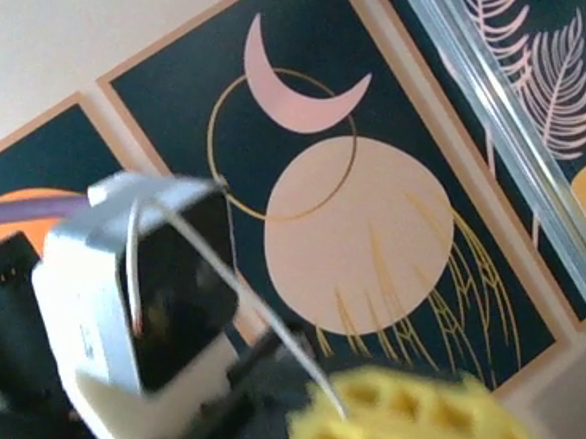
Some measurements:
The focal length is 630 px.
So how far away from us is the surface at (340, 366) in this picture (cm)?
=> I'd say 17.1 cm.
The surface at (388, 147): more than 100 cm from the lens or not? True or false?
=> False.
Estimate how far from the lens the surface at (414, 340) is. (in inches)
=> Depth: 32.7 in.
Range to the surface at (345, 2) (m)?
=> About 0.807 m from the camera.
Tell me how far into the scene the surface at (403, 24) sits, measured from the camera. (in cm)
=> About 82.6 cm from the camera.
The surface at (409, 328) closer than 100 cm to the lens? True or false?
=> True.
